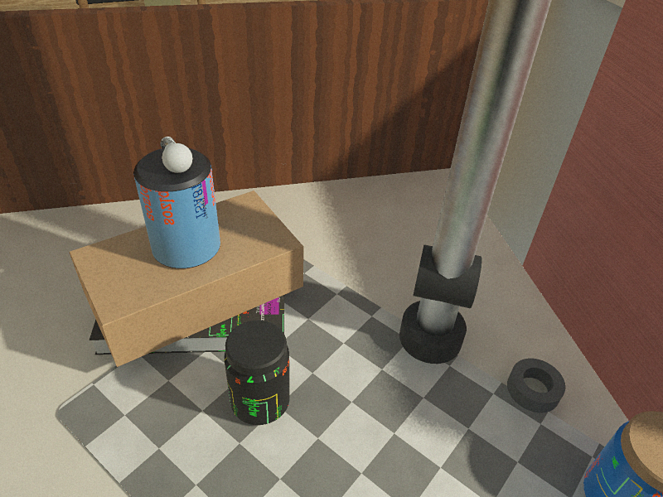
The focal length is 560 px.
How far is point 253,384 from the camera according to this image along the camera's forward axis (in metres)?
0.511

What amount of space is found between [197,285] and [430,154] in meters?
0.482

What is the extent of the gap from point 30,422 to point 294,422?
0.872ft

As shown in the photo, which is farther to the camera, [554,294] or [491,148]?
[554,294]

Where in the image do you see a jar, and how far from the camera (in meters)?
(258,372), 0.502 meters

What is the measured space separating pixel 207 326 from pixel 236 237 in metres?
0.105

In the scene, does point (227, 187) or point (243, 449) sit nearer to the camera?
point (243, 449)

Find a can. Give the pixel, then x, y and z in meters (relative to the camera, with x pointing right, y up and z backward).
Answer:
(178, 210), at (-0.147, 0.036, -0.536)

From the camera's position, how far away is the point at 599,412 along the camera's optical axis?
1.961 feet

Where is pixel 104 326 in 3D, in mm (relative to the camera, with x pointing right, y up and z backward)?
(-218, -75, -534)

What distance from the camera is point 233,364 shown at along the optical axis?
0.505 m

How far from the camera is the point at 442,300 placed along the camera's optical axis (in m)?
0.572

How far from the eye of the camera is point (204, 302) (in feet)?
1.943

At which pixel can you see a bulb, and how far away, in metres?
(176, 156), 0.513 metres

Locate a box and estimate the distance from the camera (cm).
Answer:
(191,296), 57.6 cm

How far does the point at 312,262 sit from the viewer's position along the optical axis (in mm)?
748

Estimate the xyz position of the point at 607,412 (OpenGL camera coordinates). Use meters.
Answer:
(0.298, -0.177, -0.598)

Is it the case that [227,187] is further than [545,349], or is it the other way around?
[227,187]

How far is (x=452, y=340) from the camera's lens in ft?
2.011

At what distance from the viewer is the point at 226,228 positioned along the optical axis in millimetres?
645

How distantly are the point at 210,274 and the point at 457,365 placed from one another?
0.966ft
